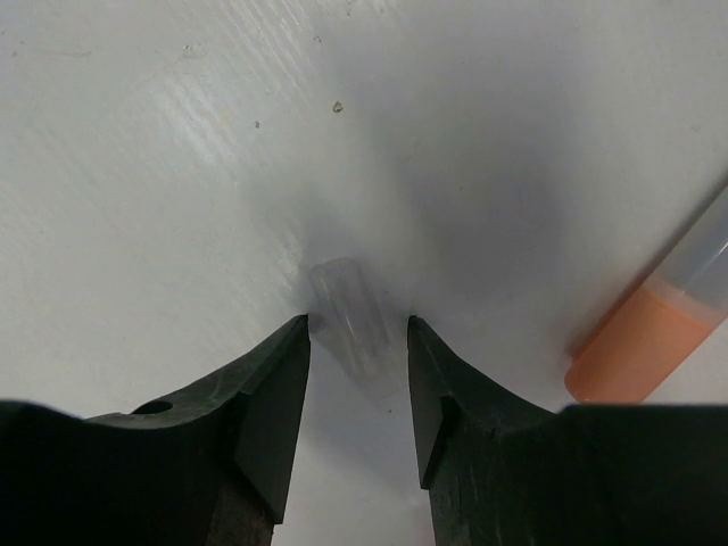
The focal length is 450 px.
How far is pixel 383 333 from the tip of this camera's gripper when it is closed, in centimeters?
1.0

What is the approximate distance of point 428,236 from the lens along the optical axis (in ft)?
0.436

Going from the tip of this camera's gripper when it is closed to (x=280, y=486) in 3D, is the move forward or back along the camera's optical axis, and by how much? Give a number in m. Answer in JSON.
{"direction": "back", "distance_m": 0.041}

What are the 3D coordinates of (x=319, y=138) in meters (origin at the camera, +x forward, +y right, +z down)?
(0.122, -0.015, -0.036)

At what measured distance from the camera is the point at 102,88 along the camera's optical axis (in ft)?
0.391

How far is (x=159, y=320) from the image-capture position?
0.156 m

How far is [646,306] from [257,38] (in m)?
0.128

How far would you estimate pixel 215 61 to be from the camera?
0.374 feet

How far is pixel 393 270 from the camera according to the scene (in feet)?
0.457

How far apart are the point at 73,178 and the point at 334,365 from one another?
102 millimetres

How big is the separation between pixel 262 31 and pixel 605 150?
3.69 inches

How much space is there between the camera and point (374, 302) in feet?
0.477

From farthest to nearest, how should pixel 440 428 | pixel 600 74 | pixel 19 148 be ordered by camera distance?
1. pixel 19 148
2. pixel 600 74
3. pixel 440 428

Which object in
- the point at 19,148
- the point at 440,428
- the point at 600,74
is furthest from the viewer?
the point at 19,148

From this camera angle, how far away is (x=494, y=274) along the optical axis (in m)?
0.137

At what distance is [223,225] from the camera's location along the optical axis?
136mm

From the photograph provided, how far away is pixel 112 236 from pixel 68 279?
0.087 ft

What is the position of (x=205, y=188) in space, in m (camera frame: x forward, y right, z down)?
(0.131, -0.050, -0.024)

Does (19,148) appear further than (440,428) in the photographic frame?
Yes

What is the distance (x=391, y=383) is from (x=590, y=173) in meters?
0.095

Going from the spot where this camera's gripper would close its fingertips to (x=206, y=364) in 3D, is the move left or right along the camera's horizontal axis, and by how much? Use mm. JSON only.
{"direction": "left", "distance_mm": 56}

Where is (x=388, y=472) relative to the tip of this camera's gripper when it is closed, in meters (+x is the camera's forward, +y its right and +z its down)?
(0.036, 0.012, 0.066)

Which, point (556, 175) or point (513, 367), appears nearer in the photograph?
point (556, 175)

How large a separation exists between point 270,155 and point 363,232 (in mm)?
35

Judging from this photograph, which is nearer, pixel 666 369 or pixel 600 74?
pixel 600 74

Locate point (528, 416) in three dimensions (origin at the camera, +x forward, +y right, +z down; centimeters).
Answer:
(7.0, 2.4, 2.3)

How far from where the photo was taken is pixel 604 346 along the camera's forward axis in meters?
0.135
